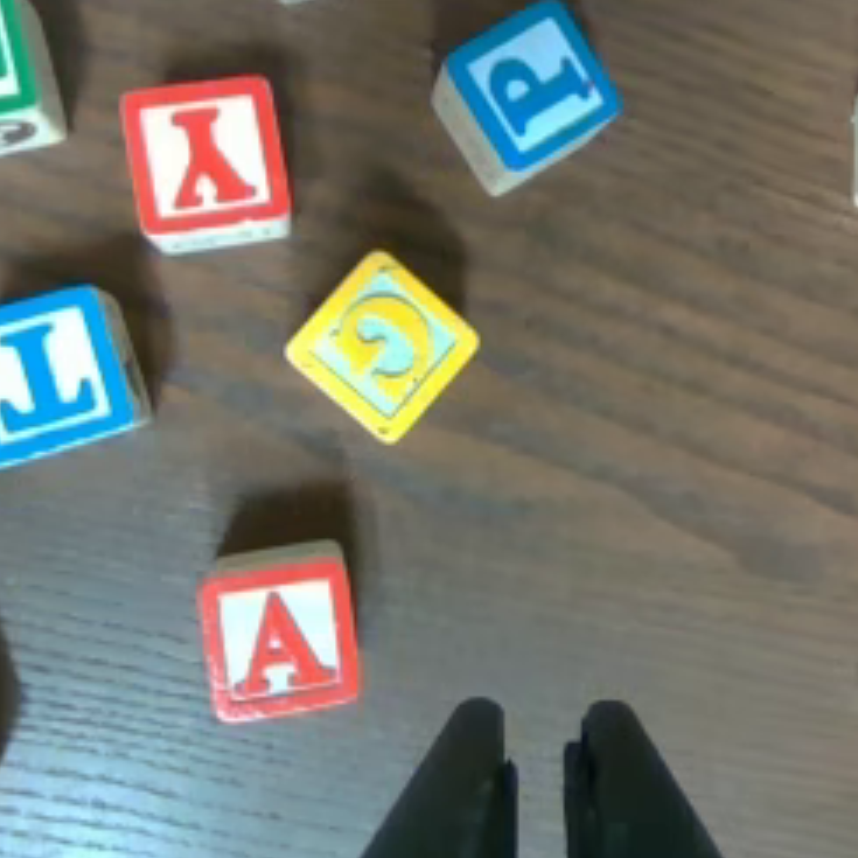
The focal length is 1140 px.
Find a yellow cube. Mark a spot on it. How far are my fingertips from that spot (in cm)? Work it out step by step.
Where the fingertips would meet: at (522, 765), depth ≈ 9.5 cm
Yellow cube: at (379, 348), depth ≈ 23.7 cm
Ahead = object depth − fingertip depth = 23.7 − 9.5 = 14.2 cm
Right of the fingertips ≈ -3.1 cm
Down from the fingertips ≈ -3.7 cm
Distance = √(ahead² + right² + down²) = √(14.2² + (-3.1)² + (-3.7)²) = 15.0 cm
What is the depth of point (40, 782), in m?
0.251
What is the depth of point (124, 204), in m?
0.257
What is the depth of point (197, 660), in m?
0.258
